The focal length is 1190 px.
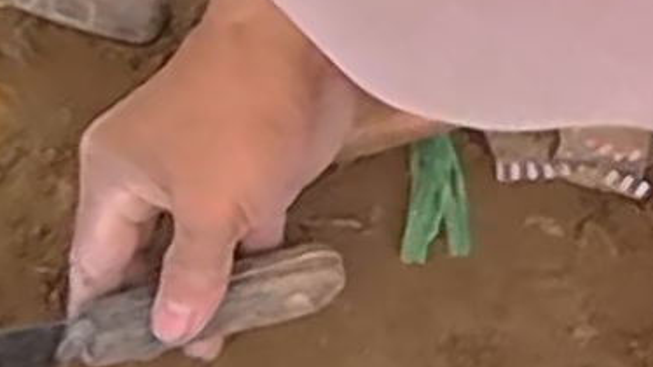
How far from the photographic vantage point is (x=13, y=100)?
1.854ft

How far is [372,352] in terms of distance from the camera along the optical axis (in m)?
0.520

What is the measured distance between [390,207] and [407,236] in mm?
22

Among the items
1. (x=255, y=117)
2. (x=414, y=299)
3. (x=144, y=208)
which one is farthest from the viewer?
(x=414, y=299)

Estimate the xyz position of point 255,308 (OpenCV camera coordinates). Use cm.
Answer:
(-2.7, 4.8, 46.8)

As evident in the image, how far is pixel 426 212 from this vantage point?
51.9 cm

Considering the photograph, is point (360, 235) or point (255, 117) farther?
point (360, 235)

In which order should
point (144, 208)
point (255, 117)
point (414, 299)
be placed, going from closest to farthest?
1. point (255, 117)
2. point (144, 208)
3. point (414, 299)

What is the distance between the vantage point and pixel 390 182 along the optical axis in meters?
0.535

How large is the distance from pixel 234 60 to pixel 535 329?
0.191 m

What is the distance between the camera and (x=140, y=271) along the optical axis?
1.528ft

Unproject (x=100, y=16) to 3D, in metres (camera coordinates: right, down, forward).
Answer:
(-0.102, -0.076, 0.553)

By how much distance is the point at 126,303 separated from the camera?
1.463ft

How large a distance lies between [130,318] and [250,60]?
110mm

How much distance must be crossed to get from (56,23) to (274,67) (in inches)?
8.08

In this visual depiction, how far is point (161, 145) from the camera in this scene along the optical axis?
0.412 metres

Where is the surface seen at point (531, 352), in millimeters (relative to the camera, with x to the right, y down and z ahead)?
(88, 72, 505)

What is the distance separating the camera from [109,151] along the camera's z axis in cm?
43.4

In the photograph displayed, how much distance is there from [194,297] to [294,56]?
97mm

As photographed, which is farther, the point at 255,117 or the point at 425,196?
the point at 425,196

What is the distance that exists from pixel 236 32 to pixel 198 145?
40 millimetres

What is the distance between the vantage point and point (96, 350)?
0.447 metres
